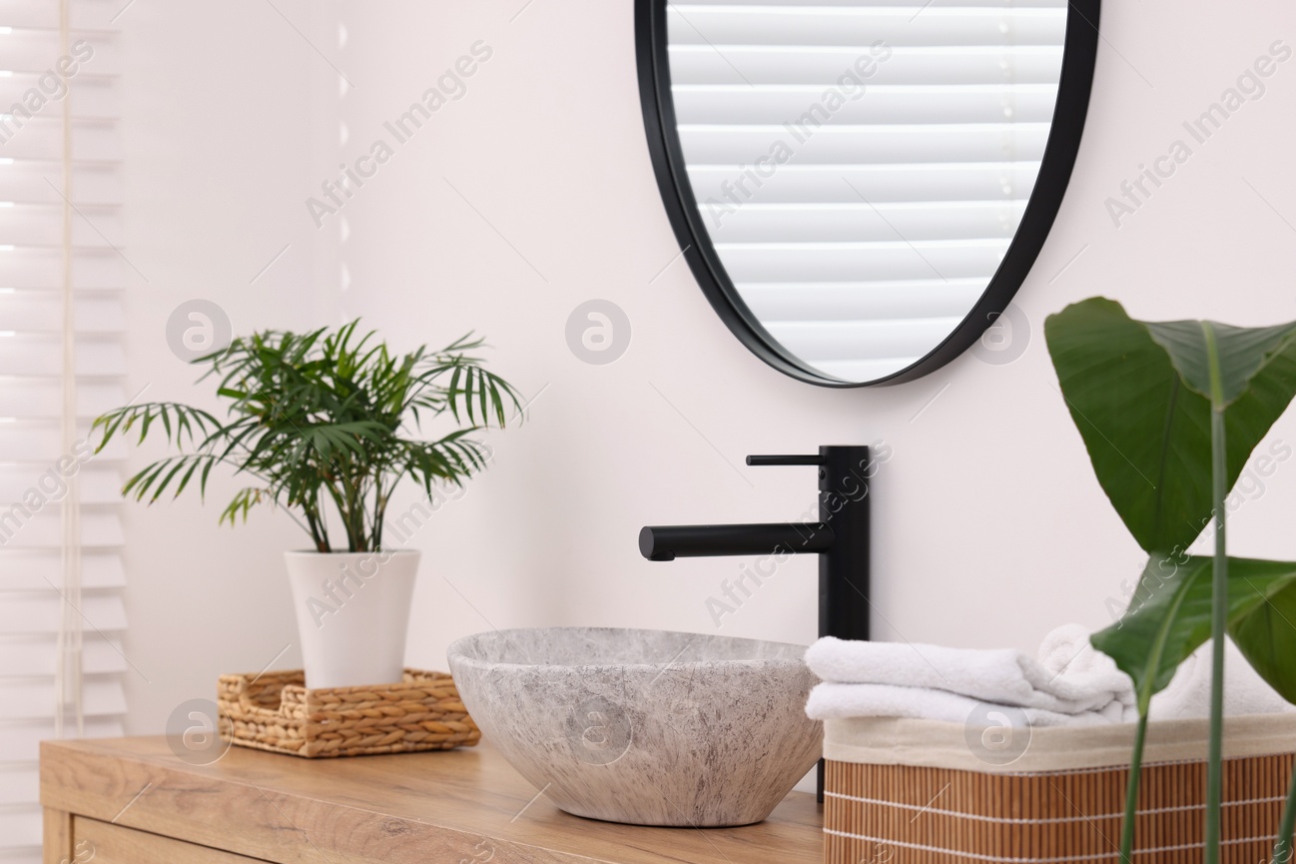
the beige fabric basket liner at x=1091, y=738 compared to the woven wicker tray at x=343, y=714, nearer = beige fabric basket liner
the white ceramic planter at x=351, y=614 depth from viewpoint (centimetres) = 212.6
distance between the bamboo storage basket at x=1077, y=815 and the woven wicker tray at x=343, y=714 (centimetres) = 91.5
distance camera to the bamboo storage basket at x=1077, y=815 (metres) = 1.372
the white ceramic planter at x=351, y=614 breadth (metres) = 0.121
